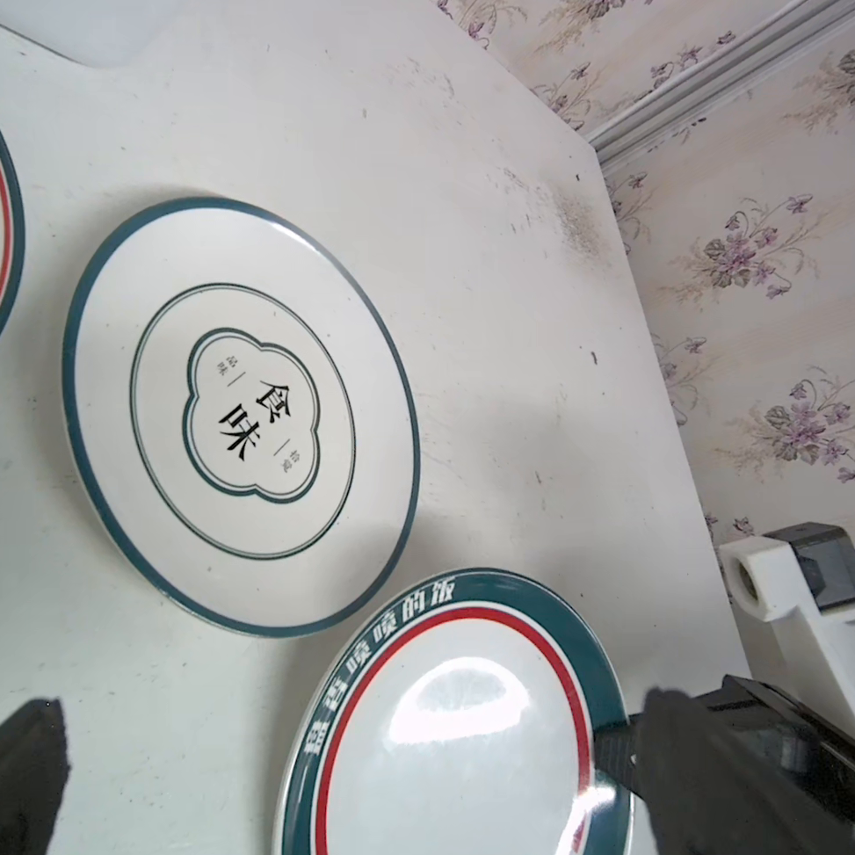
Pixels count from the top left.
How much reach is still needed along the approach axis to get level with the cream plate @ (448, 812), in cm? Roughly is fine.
About 9 cm.
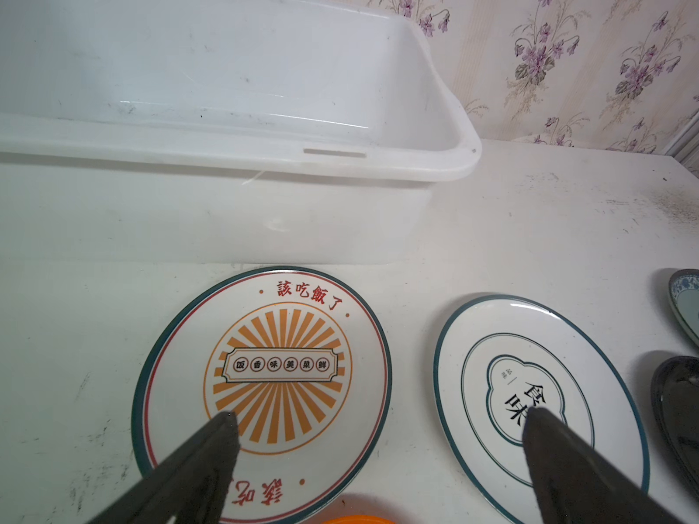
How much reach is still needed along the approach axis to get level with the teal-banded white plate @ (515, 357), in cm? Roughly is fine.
About 15 cm.
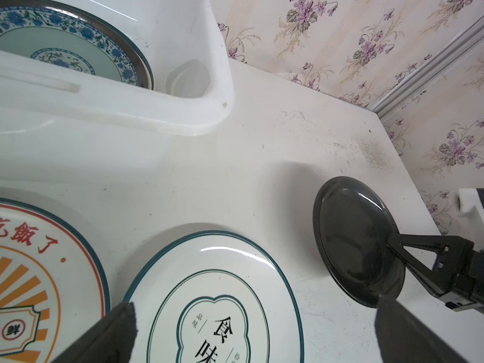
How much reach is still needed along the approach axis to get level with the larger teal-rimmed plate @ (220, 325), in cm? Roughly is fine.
About 9 cm.
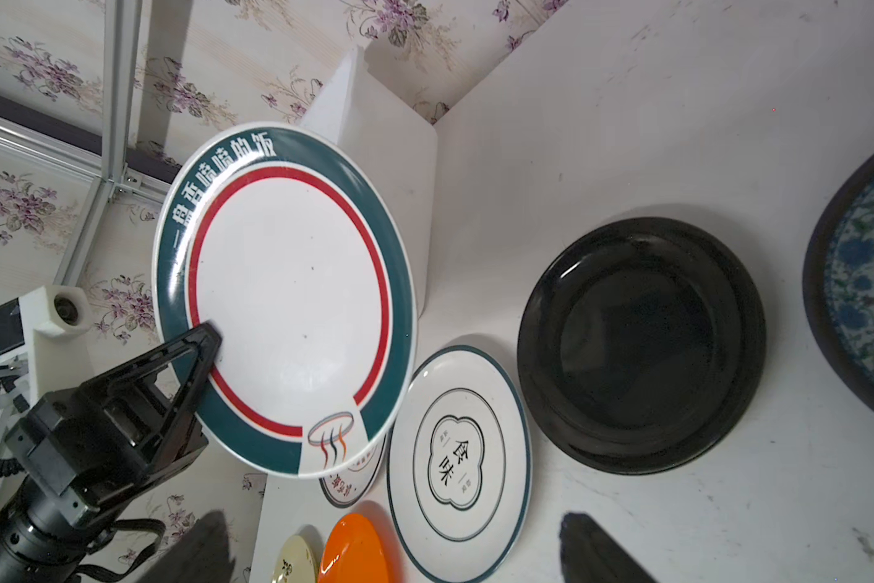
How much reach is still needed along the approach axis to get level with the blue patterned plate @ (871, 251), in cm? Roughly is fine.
About 11 cm.
